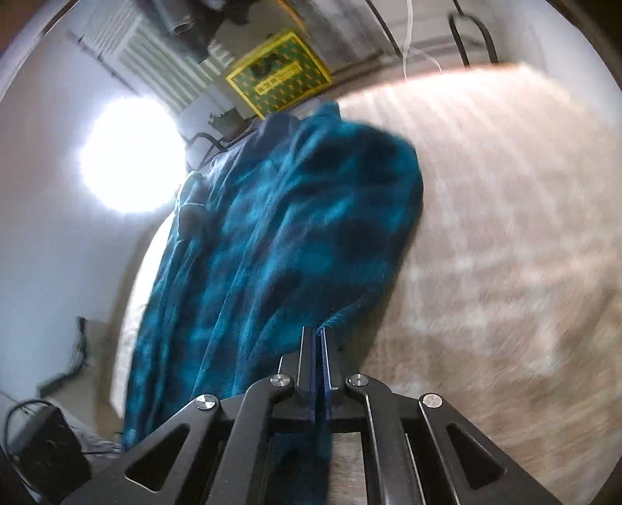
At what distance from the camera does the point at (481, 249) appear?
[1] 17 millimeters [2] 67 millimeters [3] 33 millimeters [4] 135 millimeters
[4] 135 millimeters
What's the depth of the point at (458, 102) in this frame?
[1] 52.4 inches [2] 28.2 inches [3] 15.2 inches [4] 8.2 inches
[4] 8.2 inches
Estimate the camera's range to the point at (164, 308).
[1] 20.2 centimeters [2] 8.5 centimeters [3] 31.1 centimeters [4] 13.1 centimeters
[3] 31.1 centimeters
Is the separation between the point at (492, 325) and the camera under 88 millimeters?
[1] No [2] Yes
[1] No
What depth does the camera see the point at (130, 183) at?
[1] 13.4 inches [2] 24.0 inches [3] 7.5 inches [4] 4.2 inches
[2] 24.0 inches
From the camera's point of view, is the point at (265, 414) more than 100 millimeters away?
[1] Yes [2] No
[2] No
